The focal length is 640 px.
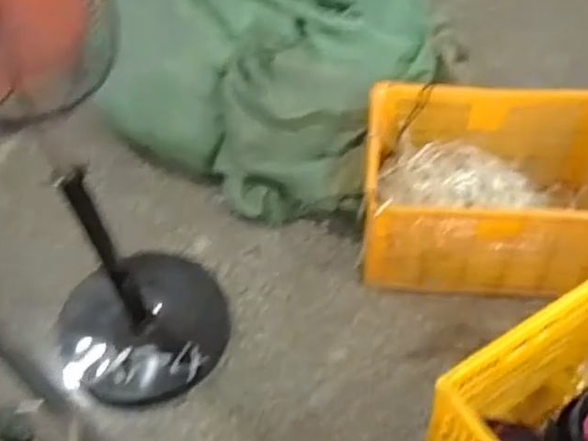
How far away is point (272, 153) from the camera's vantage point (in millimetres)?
1739

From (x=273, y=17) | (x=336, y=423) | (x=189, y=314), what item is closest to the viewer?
(x=336, y=423)

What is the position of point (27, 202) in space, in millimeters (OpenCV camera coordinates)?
(-718, -40, 1786)

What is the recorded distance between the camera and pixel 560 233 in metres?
1.456

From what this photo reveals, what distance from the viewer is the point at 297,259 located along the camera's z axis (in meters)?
1.700

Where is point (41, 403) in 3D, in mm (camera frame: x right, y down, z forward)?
(-425, 311, 1070)

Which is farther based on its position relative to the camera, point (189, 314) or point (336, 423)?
point (189, 314)

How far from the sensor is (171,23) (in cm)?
178.9

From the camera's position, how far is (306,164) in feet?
5.689

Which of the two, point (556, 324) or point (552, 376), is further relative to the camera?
point (552, 376)

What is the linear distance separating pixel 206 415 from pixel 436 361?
548 mm

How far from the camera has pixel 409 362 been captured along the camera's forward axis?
148.3cm

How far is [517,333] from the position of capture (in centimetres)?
111.1

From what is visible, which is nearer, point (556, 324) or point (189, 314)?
point (556, 324)

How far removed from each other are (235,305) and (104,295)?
31.8 centimetres

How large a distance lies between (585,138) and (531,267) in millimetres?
438

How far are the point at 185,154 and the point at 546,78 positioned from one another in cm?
109.8

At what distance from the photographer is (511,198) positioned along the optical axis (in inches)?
65.11

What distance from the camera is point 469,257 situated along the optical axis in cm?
151.5

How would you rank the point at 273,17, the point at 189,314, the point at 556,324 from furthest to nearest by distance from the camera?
the point at 273,17
the point at 189,314
the point at 556,324

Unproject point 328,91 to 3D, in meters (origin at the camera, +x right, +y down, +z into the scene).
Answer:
(0.096, -0.345, 1.809)

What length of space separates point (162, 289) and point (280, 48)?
28.33 inches

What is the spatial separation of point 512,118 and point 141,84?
1027 mm
